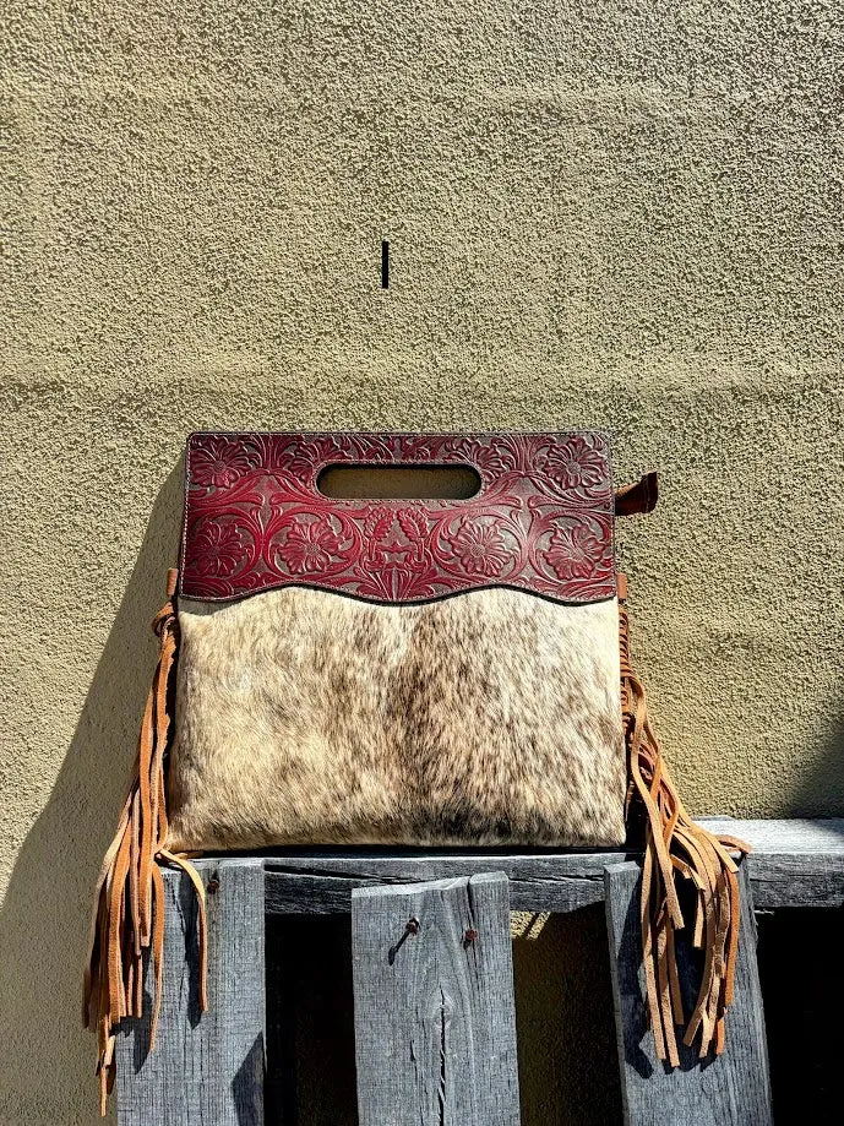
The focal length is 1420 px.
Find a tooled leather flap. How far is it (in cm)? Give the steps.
Pixel: (397, 538)
Opposite edges: (188, 516), (610, 520)
Span in the image = sqrt((610 - 188)^2 + (520 - 516)^2) = 422 px
Physical span: about 31.5 cm
Distance = focal length * physical span / span in the image = 1420 * 31.5 / 422 = 106.0 cm
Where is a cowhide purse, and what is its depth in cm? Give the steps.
Pixel: (403, 686)
Opposite edges: (163, 652), (648, 721)
Span in the image = sqrt((648 - 163)^2 + (721 - 652)^2) = 490 px
Physical span: about 35.1 cm
Distance = focal length * physical span / span in the image = 1420 * 35.1 / 490 = 101.7 cm
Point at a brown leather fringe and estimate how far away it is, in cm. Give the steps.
Pixel: (137, 880)
Opposite edges: (104, 1111), (174, 571)
Span in the image = sqrt((174 - 104)^2 + (1111 - 571)^2) = 545 px
Physical span: about 36.8 cm
Distance = focal length * physical span / span in the image = 1420 * 36.8 / 545 = 95.9 cm
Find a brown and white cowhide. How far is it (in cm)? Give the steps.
Pixel: (396, 723)
Opposite edges: (175, 723), (620, 719)
Span in the image = sqrt((620 - 175)^2 + (723 - 719)^2) = 445 px
Physical span: about 31.6 cm
Distance = focal length * physical span / span in the image = 1420 * 31.6 / 445 = 100.8 cm
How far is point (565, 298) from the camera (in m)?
1.182
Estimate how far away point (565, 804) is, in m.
0.991
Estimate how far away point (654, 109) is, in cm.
118.9
